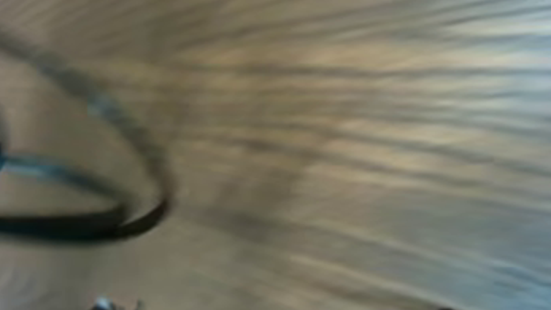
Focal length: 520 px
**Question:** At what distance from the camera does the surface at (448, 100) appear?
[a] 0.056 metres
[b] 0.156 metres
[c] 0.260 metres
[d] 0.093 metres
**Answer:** [b] 0.156 metres

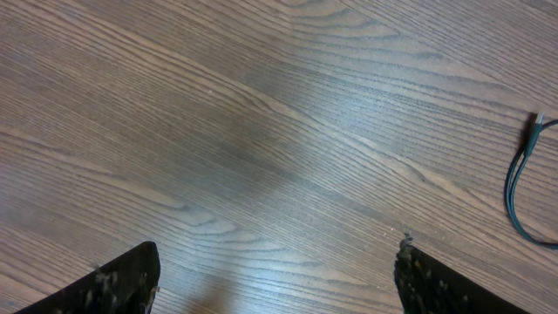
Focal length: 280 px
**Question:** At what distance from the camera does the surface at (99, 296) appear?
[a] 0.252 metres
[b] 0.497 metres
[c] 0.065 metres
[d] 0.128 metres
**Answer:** [c] 0.065 metres

